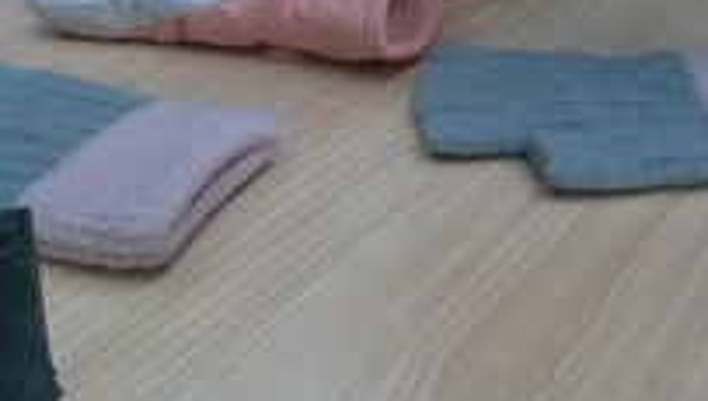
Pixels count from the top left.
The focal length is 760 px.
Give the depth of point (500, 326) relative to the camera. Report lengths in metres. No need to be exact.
It's about 0.19 m away.
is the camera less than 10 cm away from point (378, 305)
Nope
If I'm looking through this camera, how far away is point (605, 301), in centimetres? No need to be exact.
That's 20 cm.
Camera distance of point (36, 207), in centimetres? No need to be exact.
22 cm from the camera.
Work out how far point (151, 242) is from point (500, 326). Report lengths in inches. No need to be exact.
Approximately 4 in.
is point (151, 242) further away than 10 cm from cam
Yep
